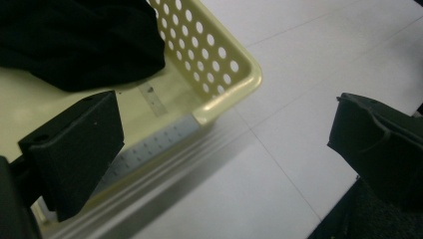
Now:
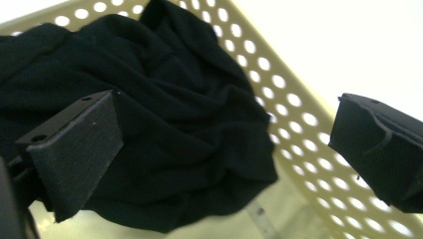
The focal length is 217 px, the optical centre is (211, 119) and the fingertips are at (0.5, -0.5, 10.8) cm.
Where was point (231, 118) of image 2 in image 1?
[121, 4]
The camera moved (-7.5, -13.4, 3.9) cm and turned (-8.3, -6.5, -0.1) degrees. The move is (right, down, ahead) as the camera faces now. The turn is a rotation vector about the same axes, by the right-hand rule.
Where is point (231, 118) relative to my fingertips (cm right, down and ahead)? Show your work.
In image 1: (121, 4)
Lens distortion: small
With the camera's turn undone = (121, 4) rotated by (8.3, 6.5, 0.1) degrees = (142, -34)
Parallax in y = -34 − 118 = -152 px
Pixels from centre = -34 − 119 = -153 px
Depth = (focal length × move down − pixels from centre × move ahead) / parallax = (217 × (-13.4) − (-153) × 3.9) / (-152) = (-2907.8 − (-596.7)) / (-152) = -2311.1 / (-152) = 15.2 cm
Right of the camera = (x − centre x) × depth / focal length = (231 − 211) × 15.2 / 217 = 1.4 cm
Down from the camera = (y − centre y) × depth / focal length = (118 − 119) × 15.2 / 217 = -0.1 cm
Offset = (right, down, depth) − fingertips = (1.4, -0.1, 15.2) − (0.5, -0.5, 10.8) = (0.9, 0.4, 4.4) cm
Is that point where the fingertips would close? no
